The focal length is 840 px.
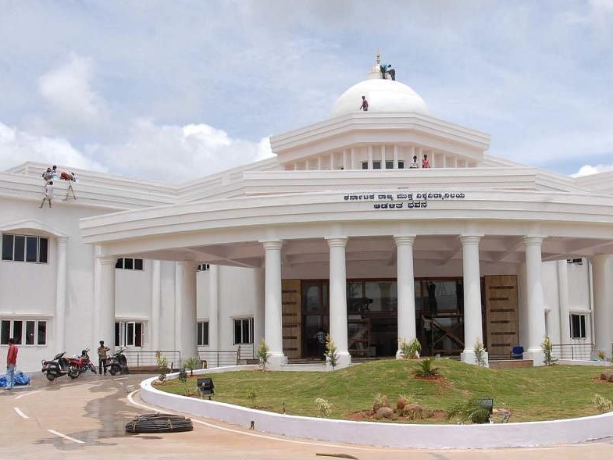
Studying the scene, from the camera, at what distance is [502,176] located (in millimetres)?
33978

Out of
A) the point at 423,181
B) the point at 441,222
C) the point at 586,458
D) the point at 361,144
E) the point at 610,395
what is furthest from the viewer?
the point at 361,144

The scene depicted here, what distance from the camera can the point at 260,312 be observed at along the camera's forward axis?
38.6m

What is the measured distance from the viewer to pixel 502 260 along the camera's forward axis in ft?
119

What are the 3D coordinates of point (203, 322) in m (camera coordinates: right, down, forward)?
(-5.51, 4.94, 45.35)

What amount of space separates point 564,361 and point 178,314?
20472 millimetres

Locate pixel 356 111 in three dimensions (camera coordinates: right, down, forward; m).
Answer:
(2.67, -6.33, 44.62)

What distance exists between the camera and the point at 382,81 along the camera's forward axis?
47.0 meters

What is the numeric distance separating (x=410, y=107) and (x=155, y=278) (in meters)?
16.0

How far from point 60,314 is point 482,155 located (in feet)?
72.3

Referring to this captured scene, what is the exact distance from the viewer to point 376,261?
36618mm

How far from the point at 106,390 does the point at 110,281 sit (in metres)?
7.47

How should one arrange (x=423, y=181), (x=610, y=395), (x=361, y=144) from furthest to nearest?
(x=361, y=144), (x=423, y=181), (x=610, y=395)

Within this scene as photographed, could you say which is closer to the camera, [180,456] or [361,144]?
[180,456]

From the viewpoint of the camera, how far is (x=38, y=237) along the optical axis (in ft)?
130

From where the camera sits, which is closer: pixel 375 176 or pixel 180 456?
pixel 180 456

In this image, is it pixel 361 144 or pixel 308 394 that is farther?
pixel 361 144

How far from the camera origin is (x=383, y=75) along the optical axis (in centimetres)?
4926

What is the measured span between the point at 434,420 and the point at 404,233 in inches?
522

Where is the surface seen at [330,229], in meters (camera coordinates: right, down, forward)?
(0.84, -0.03, 28.77)

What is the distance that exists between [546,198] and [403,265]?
5.46 metres

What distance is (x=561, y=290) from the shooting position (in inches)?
1589

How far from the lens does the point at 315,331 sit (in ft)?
124
